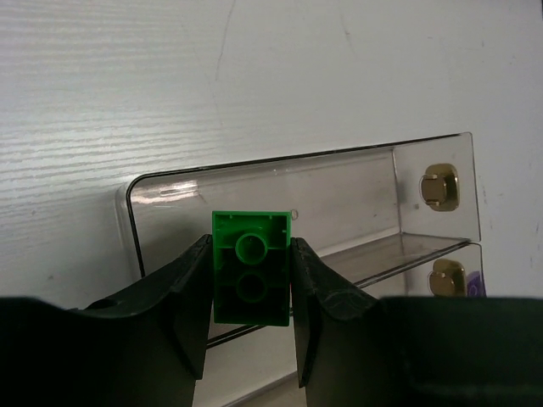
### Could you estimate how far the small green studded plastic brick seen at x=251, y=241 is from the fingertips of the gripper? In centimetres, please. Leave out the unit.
1.3

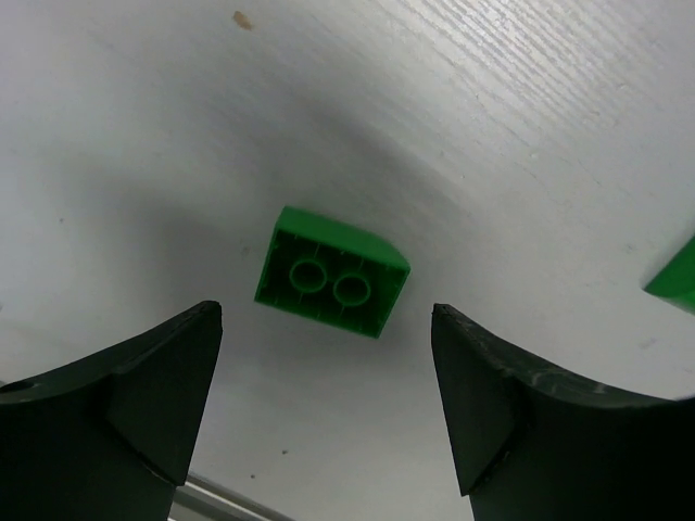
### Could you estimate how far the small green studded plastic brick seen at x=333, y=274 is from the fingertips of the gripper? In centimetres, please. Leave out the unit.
1.4

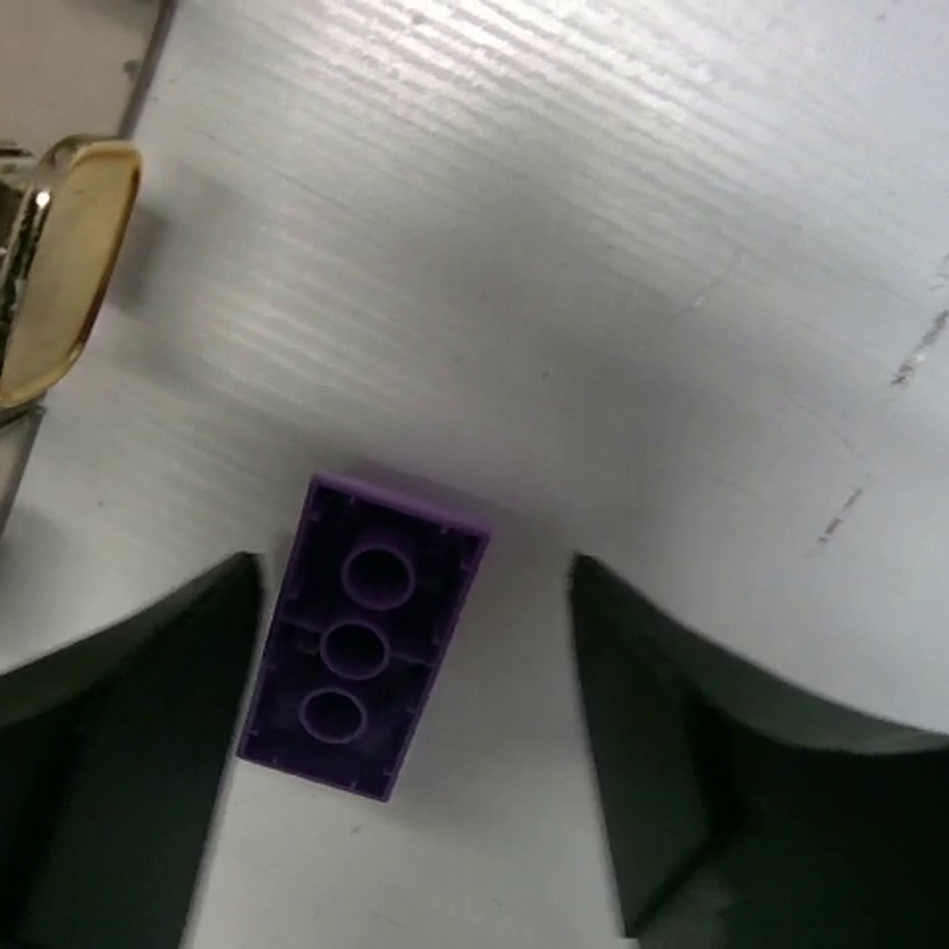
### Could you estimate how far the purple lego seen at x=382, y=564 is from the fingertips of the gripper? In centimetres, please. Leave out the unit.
1.1

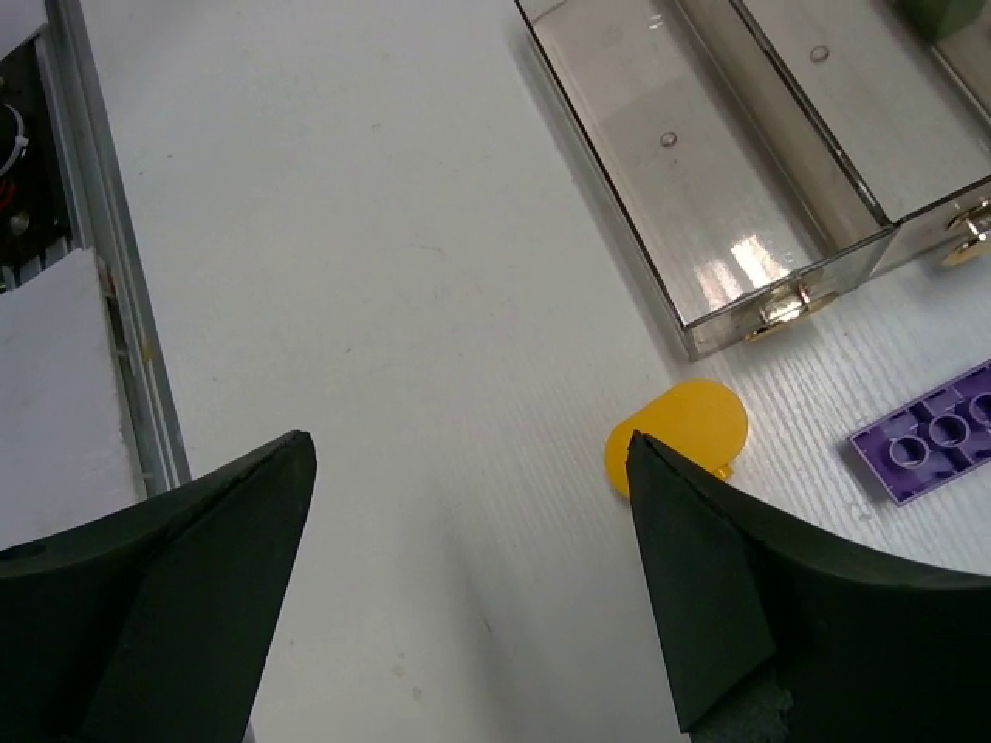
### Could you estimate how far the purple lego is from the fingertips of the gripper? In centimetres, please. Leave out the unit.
19.1

